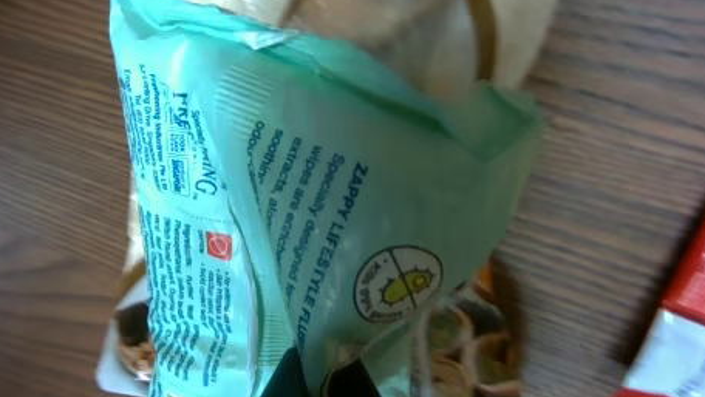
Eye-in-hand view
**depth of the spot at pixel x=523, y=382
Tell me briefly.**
That's 17.1 cm.

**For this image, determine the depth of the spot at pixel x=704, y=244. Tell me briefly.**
The camera is 13.6 cm from the spot at pixel x=704, y=244.

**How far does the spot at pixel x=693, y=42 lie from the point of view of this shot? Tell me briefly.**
Its depth is about 13.4 cm.

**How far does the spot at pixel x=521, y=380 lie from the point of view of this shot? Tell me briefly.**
Roughly 17.1 cm from the viewpoint.

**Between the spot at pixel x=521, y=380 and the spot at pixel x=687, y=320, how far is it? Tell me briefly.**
Roughly 5.4 cm in a straight line.

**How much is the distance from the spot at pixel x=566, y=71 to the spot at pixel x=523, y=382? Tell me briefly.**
I'd say 10.1 cm.

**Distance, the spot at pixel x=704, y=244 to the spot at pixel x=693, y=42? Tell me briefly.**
Around 5.3 cm.

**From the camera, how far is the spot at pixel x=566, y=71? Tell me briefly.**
Depth: 14.4 cm.

